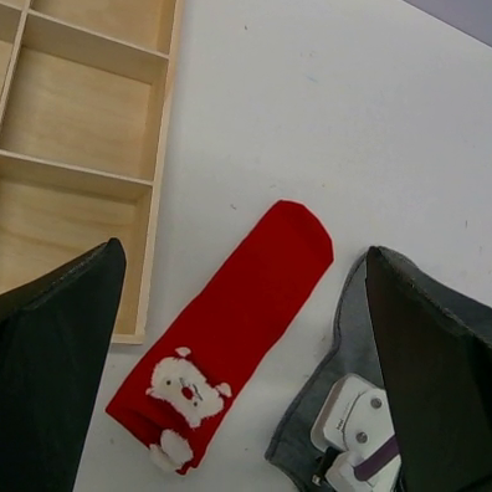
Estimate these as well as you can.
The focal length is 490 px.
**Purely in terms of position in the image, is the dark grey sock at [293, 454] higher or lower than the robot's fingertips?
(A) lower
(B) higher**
(A) lower

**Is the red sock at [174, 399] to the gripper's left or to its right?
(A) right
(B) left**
(B) left

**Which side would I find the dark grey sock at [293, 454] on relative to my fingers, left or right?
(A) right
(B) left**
(A) right

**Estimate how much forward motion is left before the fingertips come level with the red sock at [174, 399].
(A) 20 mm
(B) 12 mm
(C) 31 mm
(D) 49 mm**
(C) 31 mm

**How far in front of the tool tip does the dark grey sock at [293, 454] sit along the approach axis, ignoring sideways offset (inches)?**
0.4 in.

